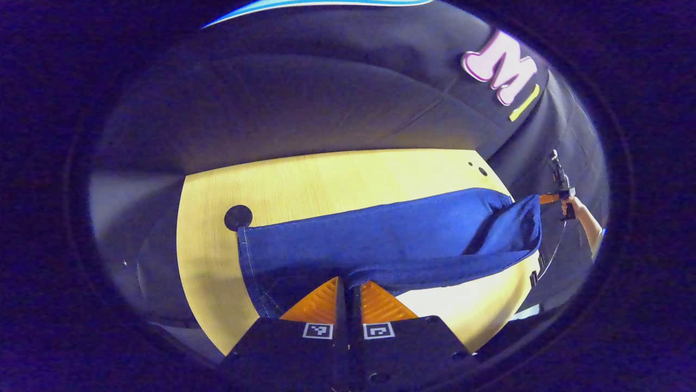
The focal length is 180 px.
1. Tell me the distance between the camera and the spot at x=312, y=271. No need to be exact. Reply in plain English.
The distance between the lens and the spot at x=312, y=271 is 0.19 meters.
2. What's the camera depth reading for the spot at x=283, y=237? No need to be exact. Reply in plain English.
The distance from the camera to the spot at x=283, y=237 is 0.21 meters.
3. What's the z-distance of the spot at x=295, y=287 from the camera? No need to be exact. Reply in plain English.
The spot at x=295, y=287 lies at roughly 0.17 meters from the camera.
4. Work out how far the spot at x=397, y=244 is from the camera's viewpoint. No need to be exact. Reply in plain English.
Seen from the camera, the spot at x=397, y=244 lies at a depth of 0.22 meters.
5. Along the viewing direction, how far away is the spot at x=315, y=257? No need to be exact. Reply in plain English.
From where the picture was taken, the spot at x=315, y=257 is about 0.20 meters away.
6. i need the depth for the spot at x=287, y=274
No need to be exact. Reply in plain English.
The range from the camera to the spot at x=287, y=274 is 0.18 meters.
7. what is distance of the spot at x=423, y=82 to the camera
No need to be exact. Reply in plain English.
Judging by eye, the spot at x=423, y=82 is 0.19 meters from the camera.
